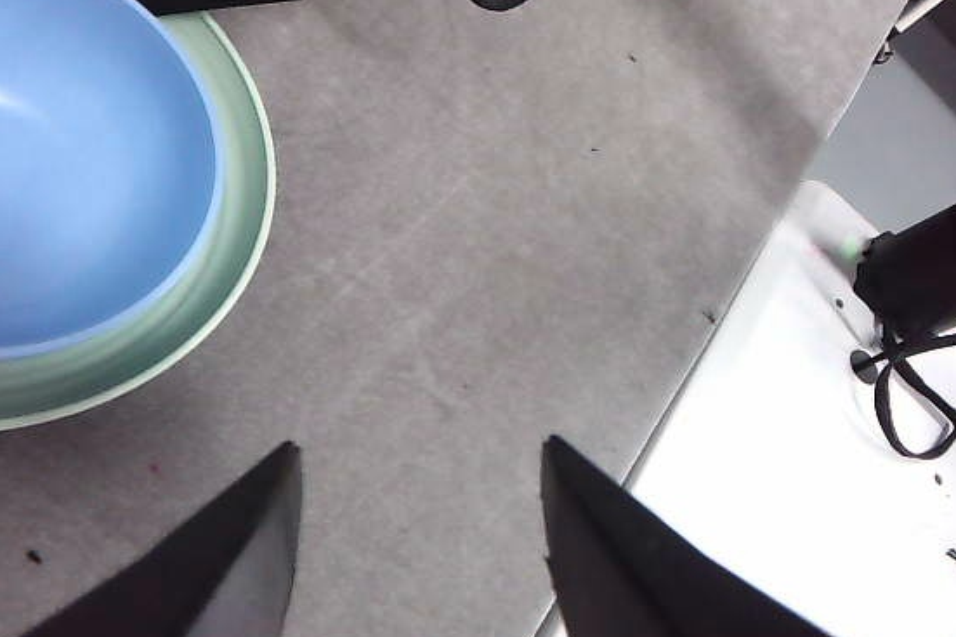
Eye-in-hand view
Prompt: remaining end effector advance to the plate at (250, 203), in m? Round it. Format: JSON
Response: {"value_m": 0.18}

Prompt: What's the horizontal offset of the plate at (250, 203) from the tool tip in this view, in m? Round it. Format: JSON Positive means left.
Response: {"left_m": 0.07}

